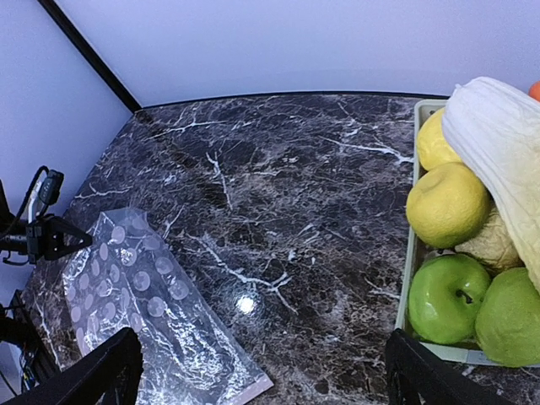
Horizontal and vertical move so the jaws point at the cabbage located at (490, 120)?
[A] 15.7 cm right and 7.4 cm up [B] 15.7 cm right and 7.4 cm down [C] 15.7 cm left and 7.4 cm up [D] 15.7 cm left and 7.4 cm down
[A]
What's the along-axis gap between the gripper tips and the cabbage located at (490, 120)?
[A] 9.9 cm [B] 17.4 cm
[A]
